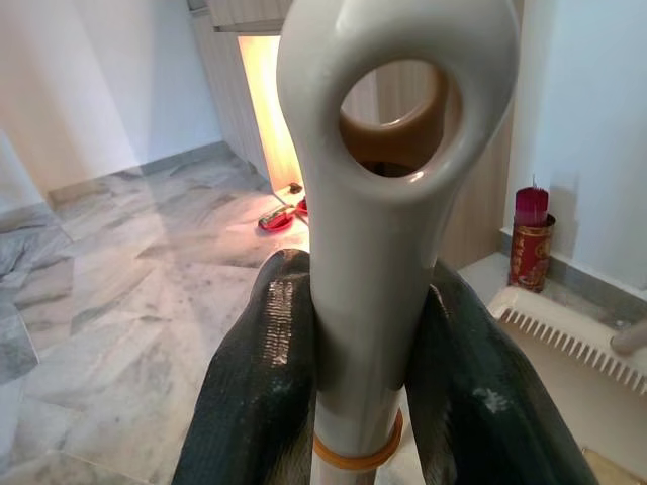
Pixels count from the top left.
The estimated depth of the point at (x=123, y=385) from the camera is 1.09 metres.
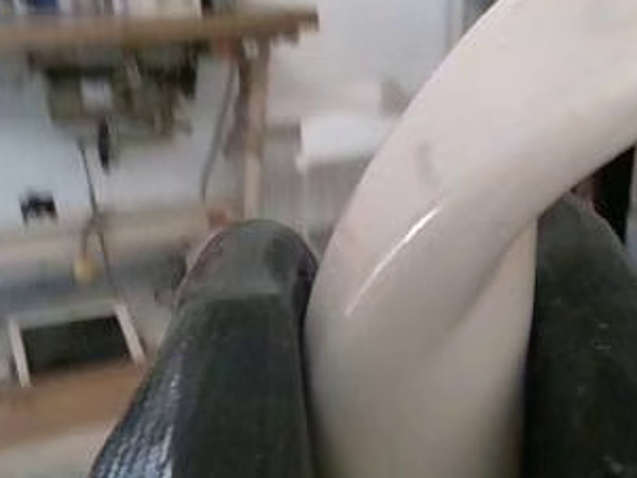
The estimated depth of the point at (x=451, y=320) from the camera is 0.06 metres.
